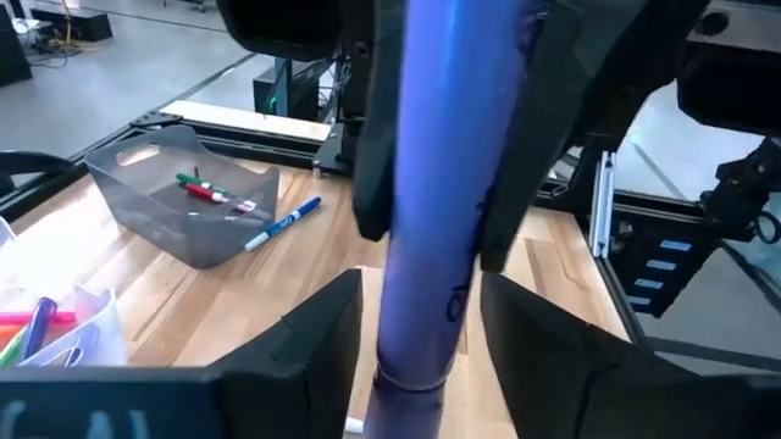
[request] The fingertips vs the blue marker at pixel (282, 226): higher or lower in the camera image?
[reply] lower
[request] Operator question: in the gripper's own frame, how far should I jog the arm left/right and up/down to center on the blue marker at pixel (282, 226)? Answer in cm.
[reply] left 15.4cm, down 12.2cm
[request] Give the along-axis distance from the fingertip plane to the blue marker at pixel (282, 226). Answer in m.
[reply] 0.381m
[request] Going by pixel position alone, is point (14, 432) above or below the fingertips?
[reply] below
